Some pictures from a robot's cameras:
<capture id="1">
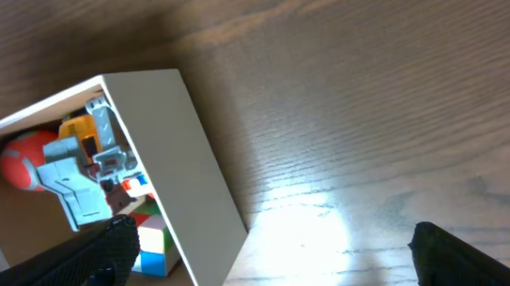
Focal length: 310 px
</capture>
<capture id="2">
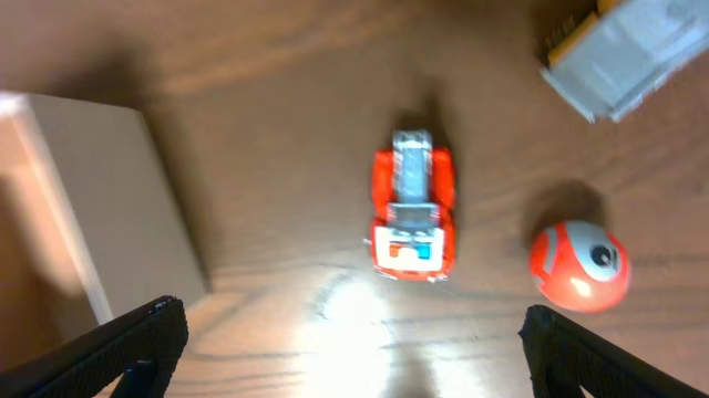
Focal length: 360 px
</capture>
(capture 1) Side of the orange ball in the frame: left.
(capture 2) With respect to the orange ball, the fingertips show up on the left side of the frame.
